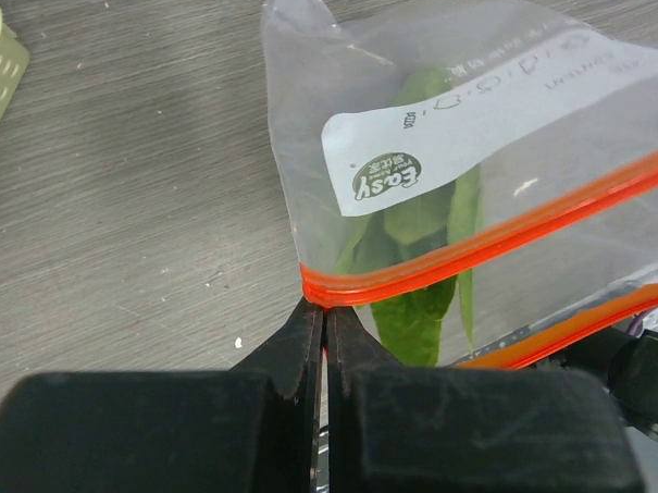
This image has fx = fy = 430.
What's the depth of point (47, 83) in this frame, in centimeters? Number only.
27.1

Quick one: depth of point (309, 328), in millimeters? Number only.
106

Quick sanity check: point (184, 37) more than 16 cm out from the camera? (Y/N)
Y

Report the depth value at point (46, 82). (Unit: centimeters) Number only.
27.1

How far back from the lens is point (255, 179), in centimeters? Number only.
33.0

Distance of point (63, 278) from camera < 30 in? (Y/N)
Y

